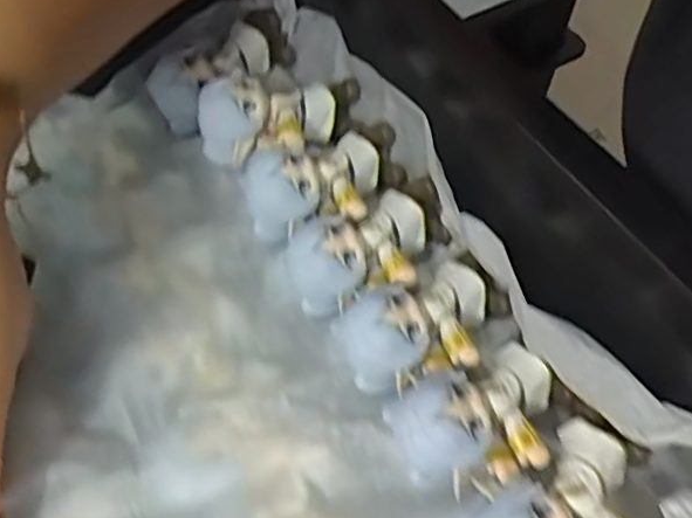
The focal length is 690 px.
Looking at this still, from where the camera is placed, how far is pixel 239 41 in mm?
285

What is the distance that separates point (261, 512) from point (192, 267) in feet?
0.292

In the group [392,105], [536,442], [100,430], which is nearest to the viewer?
[536,442]

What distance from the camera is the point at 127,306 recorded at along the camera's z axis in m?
0.238

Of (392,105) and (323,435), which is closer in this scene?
(323,435)

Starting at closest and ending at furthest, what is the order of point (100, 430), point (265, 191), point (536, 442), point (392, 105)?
1. point (536, 442)
2. point (100, 430)
3. point (265, 191)
4. point (392, 105)

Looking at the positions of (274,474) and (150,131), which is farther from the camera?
(150,131)

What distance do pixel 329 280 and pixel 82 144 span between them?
129 millimetres

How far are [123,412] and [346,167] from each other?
11.0cm

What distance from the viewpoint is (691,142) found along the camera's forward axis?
215 millimetres

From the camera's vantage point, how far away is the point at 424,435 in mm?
187

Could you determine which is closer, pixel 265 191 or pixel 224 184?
pixel 265 191

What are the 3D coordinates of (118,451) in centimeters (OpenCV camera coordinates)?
(-6.8, 5.8, 20.9)

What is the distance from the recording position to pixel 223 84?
9.96 inches

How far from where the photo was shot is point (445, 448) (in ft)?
0.615

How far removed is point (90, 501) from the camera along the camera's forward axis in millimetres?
202

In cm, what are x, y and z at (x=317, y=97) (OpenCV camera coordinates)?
(-1.1, -6.3, 27.1)

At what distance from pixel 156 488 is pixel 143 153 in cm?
13.6

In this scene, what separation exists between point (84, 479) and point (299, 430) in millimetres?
63

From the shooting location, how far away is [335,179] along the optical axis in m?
0.246

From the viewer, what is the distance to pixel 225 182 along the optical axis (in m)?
0.267

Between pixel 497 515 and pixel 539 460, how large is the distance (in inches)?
0.87

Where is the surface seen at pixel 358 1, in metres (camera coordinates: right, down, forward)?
(0.006, -0.116, 0.311)
